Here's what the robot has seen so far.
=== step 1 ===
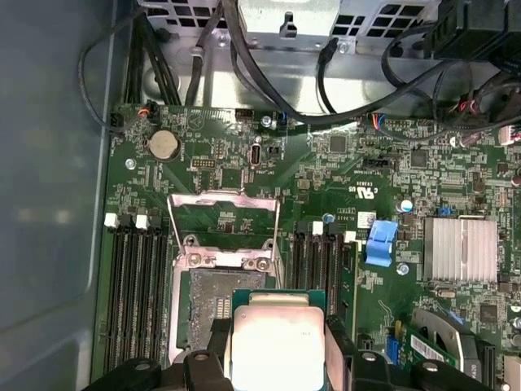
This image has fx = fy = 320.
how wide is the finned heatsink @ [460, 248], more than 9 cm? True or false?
False
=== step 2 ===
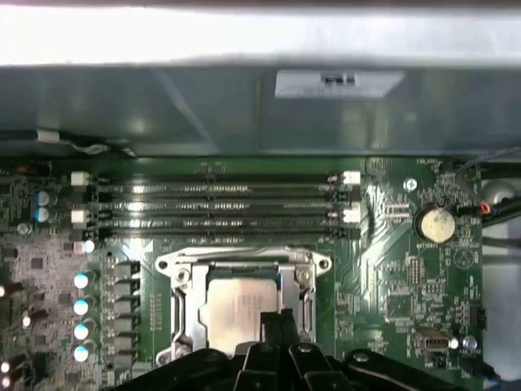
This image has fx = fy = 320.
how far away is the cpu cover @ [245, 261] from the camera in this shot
18.6 cm
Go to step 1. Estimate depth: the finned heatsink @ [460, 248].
21.4 cm
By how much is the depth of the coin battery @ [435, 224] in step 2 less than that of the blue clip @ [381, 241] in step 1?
3.5 cm
